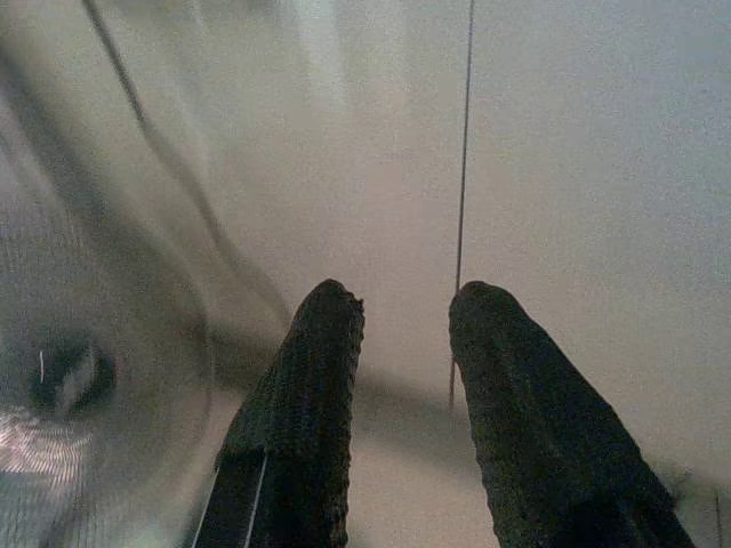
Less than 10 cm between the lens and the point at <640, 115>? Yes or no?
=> no
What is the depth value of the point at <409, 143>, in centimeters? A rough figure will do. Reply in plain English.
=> The range from the camera to the point at <409, 143> is 44 cm.
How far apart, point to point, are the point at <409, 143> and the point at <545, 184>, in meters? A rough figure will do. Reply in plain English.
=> Straight-line distance, the point at <409, 143> to the point at <545, 184>: 0.13 m.
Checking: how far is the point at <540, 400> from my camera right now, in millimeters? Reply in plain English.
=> Looking through the camera, the point at <540, 400> is about 64 mm away.
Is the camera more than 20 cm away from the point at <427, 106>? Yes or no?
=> yes
